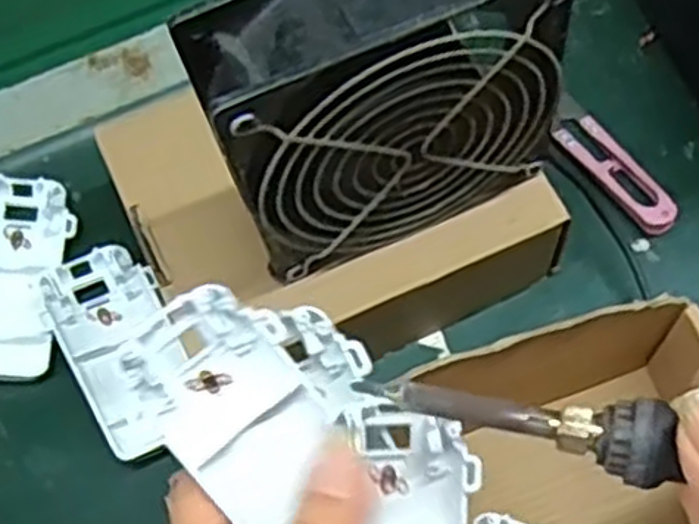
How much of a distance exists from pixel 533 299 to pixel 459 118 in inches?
4.93

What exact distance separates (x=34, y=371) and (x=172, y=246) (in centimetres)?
8.6

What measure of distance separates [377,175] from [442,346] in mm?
111

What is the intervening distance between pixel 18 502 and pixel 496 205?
0.235 metres

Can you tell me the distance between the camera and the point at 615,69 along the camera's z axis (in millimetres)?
486

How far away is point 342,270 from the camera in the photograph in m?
0.396

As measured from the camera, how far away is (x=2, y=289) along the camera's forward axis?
0.438m

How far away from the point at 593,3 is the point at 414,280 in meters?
0.210

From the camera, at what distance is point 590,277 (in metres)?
0.436

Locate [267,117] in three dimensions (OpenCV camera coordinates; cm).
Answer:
(-2.4, -4.3, 29.5)

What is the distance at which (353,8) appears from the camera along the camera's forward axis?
29.1cm

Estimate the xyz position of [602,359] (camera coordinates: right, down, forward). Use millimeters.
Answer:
(97, 38, 355)

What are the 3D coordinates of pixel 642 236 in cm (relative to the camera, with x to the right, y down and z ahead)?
(13.7, -1.1, 43.7)

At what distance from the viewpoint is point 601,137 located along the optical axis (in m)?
0.462

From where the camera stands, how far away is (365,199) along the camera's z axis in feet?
1.156

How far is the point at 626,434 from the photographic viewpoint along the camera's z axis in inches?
9.19

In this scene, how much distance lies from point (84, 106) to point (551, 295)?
245 mm

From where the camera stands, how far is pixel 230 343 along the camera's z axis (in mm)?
304
